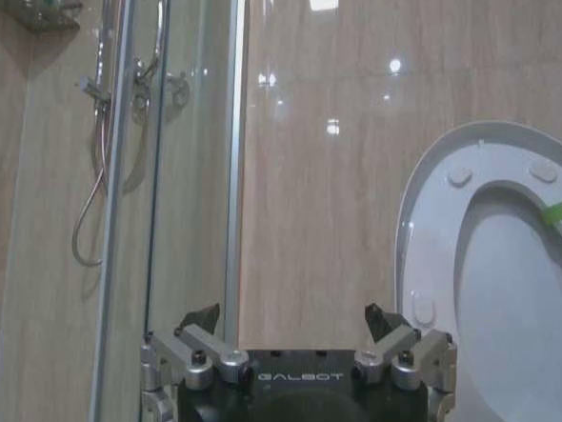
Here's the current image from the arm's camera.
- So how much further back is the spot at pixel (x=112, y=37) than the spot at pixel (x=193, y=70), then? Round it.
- Relative to the spot at pixel (x=193, y=70), the spot at pixel (x=112, y=37) is further back by 0.33 m.
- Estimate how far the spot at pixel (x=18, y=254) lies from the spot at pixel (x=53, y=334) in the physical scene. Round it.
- The Euclidean distance from the spot at pixel (x=53, y=334) to the spot at pixel (x=18, y=254) measures 0.28 m.
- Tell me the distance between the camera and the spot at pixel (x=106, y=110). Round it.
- By my estimate, the spot at pixel (x=106, y=110) is 1.04 m from the camera.
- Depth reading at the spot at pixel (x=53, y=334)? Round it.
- The scene depth at the spot at pixel (x=53, y=334) is 1.01 m.
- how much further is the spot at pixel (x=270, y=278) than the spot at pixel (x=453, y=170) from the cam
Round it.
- Along the optical axis, the spot at pixel (x=270, y=278) is offset behind the spot at pixel (x=453, y=170) by 0.33 m.
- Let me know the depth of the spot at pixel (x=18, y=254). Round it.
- The camera is separated from the spot at pixel (x=18, y=254) by 1.09 m.
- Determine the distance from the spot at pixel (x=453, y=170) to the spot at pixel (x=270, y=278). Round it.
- Straight-line distance, the spot at pixel (x=453, y=170) to the spot at pixel (x=270, y=278): 0.53 m.
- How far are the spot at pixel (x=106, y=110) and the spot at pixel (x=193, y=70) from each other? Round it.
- A string stretched from the spot at pixel (x=106, y=110) to the spot at pixel (x=193, y=70) would measure 0.46 m.
